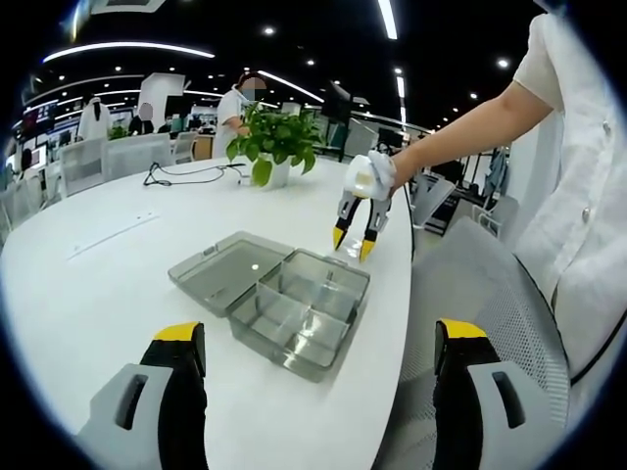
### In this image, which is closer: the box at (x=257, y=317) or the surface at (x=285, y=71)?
box at (x=257, y=317)

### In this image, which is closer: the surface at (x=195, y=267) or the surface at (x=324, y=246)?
surface at (x=195, y=267)

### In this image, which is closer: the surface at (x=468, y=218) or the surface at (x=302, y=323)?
surface at (x=302, y=323)

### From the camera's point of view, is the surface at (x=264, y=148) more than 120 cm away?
no

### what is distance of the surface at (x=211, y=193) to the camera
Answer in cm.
58.2

